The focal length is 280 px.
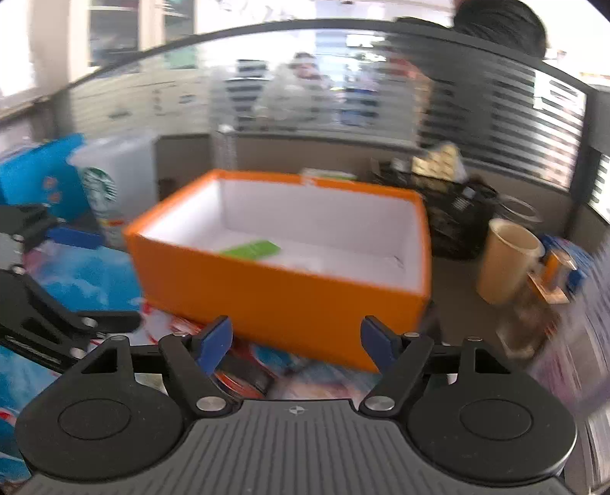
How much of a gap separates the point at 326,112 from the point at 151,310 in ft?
1.335

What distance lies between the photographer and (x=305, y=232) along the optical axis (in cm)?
41.2

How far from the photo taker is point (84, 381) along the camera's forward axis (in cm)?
5.1

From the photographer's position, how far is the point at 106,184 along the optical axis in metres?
0.346

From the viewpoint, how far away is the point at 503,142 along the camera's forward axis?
0.377 meters

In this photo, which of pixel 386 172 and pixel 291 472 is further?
pixel 386 172

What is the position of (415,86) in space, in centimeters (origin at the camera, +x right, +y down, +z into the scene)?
(18.0, -25.8, 38.4)

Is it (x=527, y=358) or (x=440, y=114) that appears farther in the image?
(x=440, y=114)

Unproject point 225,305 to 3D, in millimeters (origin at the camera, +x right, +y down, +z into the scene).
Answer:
(-69, 50, 241)

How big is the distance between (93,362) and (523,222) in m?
0.502

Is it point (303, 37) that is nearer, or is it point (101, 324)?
point (101, 324)

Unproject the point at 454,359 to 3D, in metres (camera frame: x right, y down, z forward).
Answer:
(0.049, 0.036, 0.080)

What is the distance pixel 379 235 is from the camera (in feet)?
1.243

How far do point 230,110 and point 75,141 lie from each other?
0.380 meters

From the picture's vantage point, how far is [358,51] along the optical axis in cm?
38.0

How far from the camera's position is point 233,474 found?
0.035 meters

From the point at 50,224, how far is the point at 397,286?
380mm

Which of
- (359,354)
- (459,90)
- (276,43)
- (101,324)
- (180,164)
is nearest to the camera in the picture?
(101,324)

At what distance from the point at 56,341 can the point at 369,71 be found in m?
0.505

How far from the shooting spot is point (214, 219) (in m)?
0.424

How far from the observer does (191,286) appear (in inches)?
9.64

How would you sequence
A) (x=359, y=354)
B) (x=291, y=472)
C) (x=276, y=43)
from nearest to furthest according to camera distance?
(x=291, y=472), (x=359, y=354), (x=276, y=43)

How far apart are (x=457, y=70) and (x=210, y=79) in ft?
1.472
